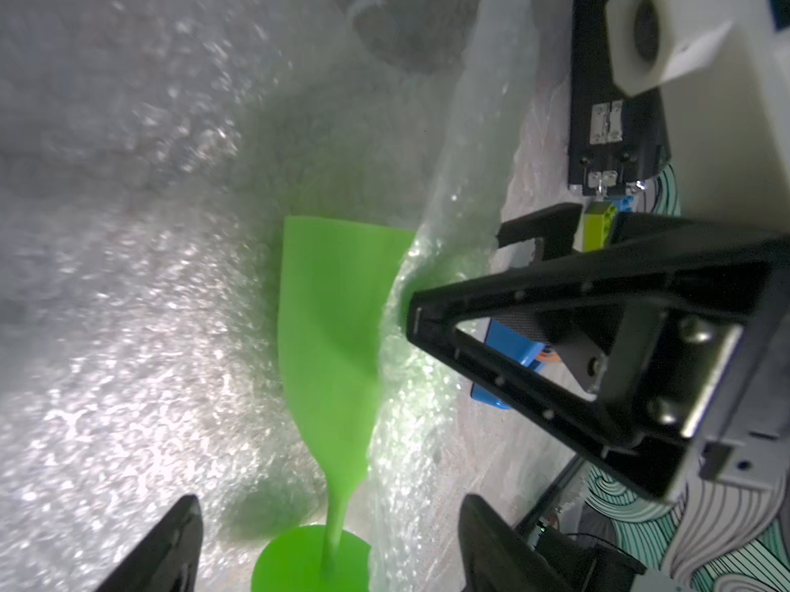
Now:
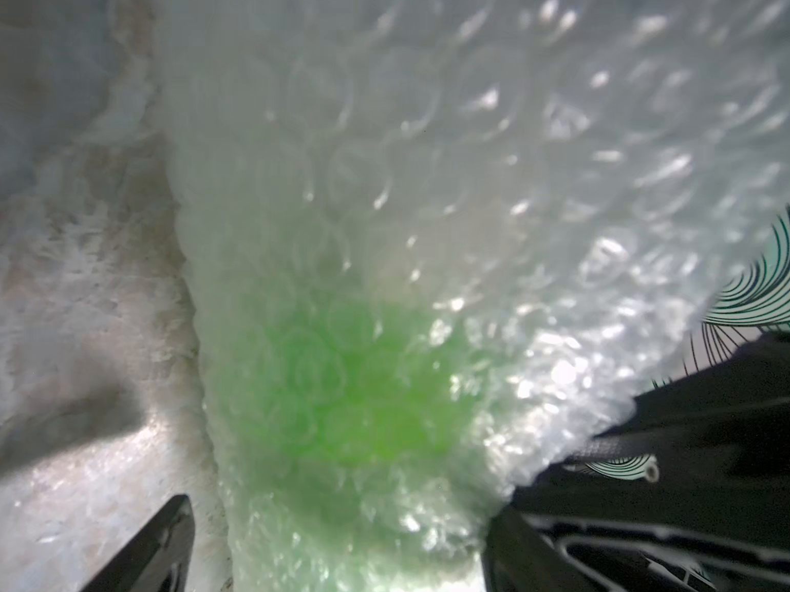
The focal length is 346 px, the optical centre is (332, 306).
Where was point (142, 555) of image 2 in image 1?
on the gripper
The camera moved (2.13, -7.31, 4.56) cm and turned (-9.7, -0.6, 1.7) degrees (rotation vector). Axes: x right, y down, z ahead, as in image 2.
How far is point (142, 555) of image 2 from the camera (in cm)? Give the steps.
Same point in image 1: it moves with the camera, so can't triangulate
Depth ≈ 7.1 cm
